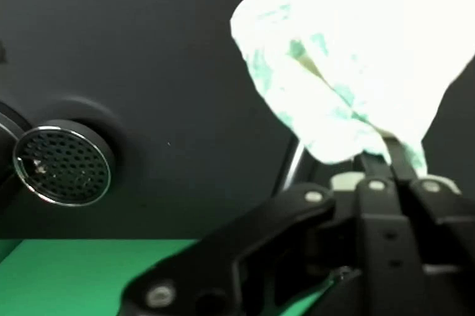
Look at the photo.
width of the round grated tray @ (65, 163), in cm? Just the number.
8.9
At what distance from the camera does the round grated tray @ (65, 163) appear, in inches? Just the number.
16.8
